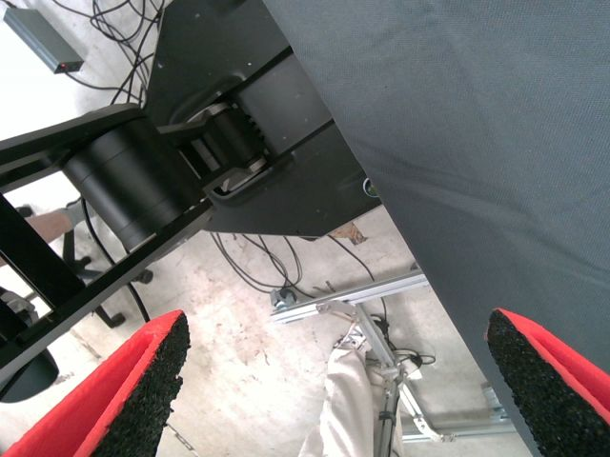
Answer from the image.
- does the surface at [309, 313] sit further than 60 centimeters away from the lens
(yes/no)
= yes
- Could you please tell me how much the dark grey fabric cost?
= I'm sorry, but the photo can't show what the fabric cost.
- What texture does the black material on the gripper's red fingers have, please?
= Rough and grainy
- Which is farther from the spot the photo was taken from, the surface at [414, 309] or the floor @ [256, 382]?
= floor @ [256, 382]
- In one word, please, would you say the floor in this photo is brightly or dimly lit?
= Brightly
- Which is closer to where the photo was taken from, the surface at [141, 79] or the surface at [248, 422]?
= surface at [141, 79]
